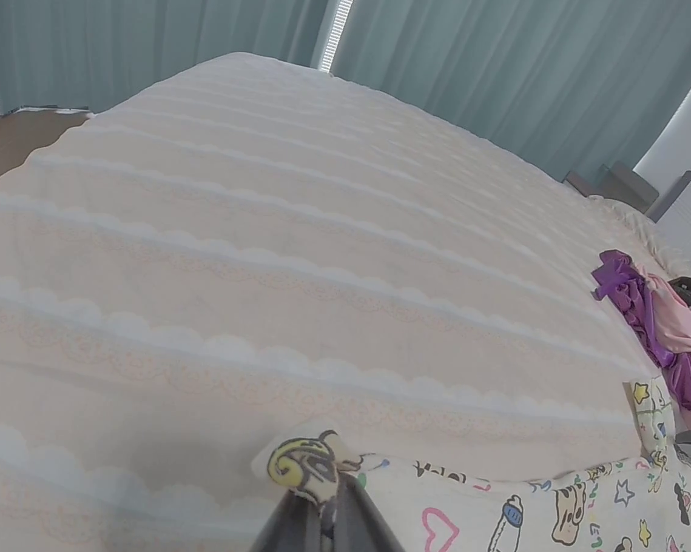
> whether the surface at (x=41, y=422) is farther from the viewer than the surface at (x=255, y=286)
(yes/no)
No.
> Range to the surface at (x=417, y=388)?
178 mm.
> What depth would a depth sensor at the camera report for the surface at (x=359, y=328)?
197 mm.
